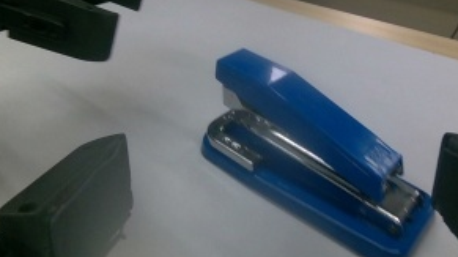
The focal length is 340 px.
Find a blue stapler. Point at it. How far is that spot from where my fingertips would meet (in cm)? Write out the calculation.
Where the fingertips would meet: at (278, 152), depth ≈ 11.2 cm
Blue stapler: at (287, 142), depth ≈ 18.5 cm
Forward = object depth - fingertip depth = 18.5 - 11.2 = 7.3 cm
Right of the fingertips ≈ 1.1 cm
Down from the fingertips ≈ 0.0 cm
Distance = √(forward² + right² + down²) = √(7.3² + 1.1² + 0.0²) = 7.4 cm
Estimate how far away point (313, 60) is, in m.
0.312
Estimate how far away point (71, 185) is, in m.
0.064
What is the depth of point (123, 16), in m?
0.418
